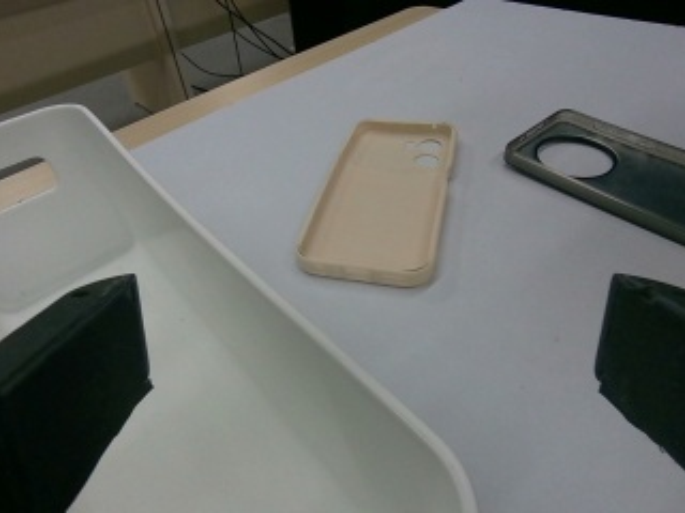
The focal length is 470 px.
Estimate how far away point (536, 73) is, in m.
0.44
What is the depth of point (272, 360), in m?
0.17
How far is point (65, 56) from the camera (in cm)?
139.5
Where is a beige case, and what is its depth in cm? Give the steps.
Location: (373, 225)
Edge pixels: (325, 190), (441, 209)
Span in the image = √((441 - 325)² + (209 - 190)²) = 118 px
Physical span ≈ 8.1 cm
Distance from the camera = focal length × physical span / span in the image = 470 × 8.1 / 118 = 32.3 cm
